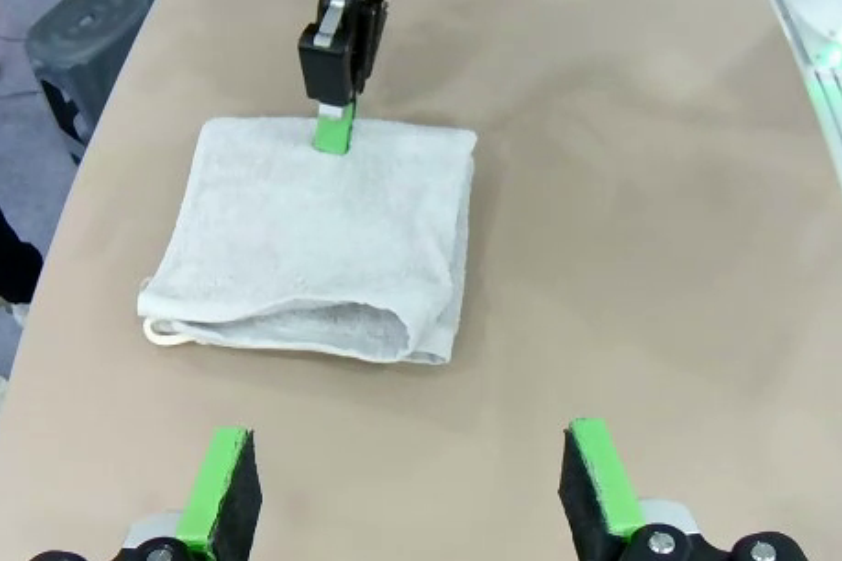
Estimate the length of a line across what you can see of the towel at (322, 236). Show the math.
True size ≈ 19.6 cm
Opposite edges: (177, 224), (466, 249)
Size in pixels = √((466 − 177)² + (249 − 224)²) = 290 px
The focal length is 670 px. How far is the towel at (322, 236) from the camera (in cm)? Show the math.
Distance = focal length × true size ÷ size in pixels = 670 × 19.6 ÷ 290 = 45.3 cm
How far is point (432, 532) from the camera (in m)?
0.341
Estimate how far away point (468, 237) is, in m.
0.430
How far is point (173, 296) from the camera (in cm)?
41.3
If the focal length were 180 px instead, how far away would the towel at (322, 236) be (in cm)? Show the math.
Distance = focal length × true size ÷ size in pixels = 180 × 19.6 ÷ 290 = 12.2 cm
